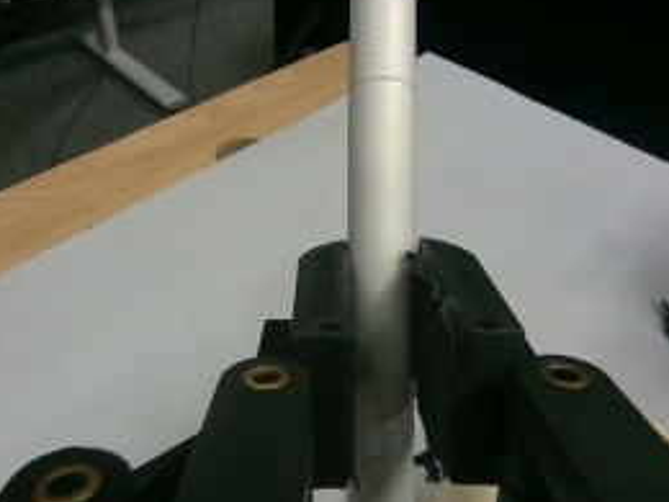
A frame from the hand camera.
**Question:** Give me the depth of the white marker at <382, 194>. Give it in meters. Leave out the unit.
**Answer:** 0.089

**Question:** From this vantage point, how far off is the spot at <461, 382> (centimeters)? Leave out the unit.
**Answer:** 7.1

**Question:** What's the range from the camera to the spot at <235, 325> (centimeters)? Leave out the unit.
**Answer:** 32.5

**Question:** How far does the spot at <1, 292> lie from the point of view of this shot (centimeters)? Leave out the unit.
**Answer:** 32.3

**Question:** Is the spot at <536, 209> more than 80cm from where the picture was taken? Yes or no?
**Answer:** No.

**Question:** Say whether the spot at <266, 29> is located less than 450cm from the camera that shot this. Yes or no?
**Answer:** Yes.

